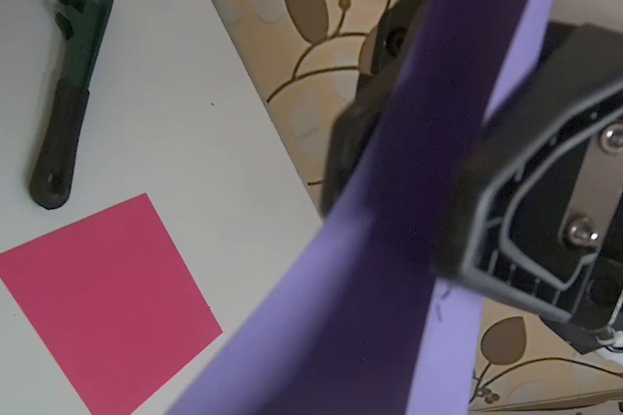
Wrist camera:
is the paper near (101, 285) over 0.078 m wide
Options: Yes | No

Yes

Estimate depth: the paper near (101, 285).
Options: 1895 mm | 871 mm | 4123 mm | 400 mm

400 mm

